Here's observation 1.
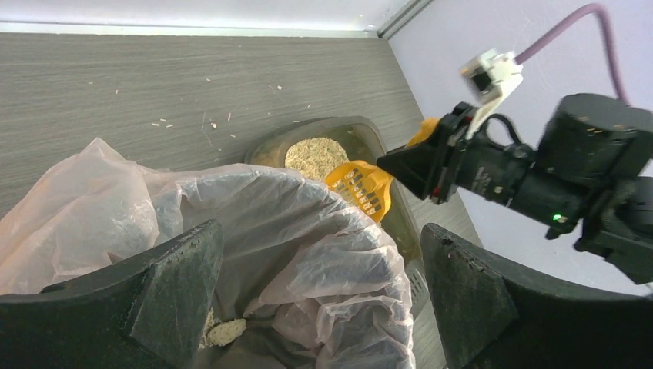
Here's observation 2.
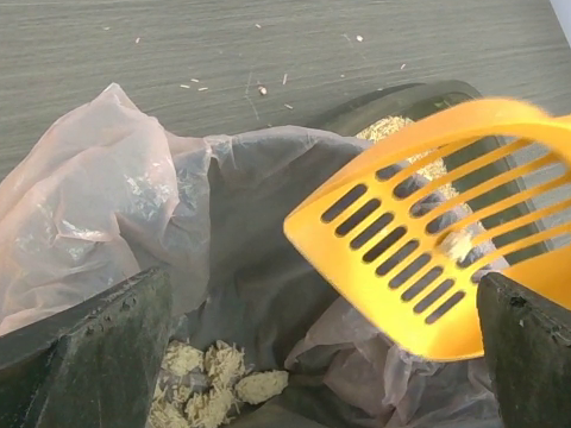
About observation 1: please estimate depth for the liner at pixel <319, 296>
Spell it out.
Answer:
Eleven inches.
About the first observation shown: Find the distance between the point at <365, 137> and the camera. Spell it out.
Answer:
Twenty-two inches.
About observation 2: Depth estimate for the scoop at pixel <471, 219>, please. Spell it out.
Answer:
Seven inches.
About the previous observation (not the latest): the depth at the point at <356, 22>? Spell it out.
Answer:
Thirty inches.
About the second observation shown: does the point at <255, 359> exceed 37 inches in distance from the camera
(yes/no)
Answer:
No.
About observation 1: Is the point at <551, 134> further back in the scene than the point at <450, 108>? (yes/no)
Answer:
No.
